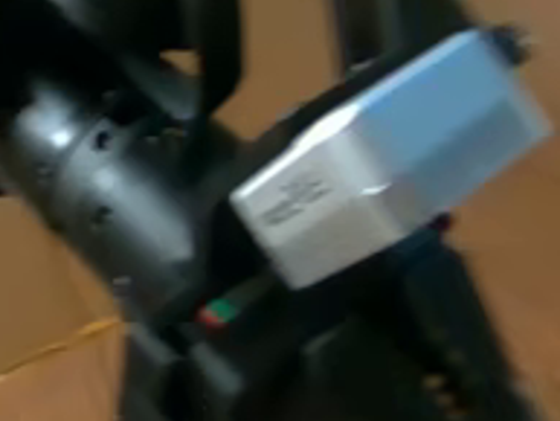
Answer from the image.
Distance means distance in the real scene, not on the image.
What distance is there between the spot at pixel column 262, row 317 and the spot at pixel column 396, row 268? 3.5 cm
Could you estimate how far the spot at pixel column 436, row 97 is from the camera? 16.7 cm
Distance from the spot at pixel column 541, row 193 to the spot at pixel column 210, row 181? 74.6 cm
